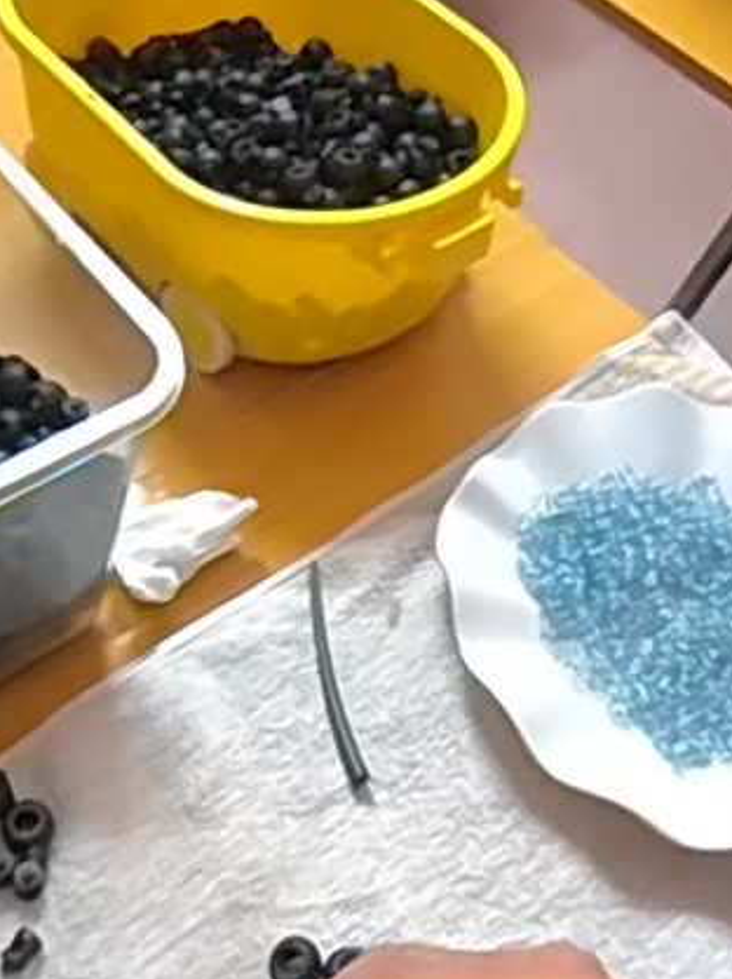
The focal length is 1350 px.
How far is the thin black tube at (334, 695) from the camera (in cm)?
47.6
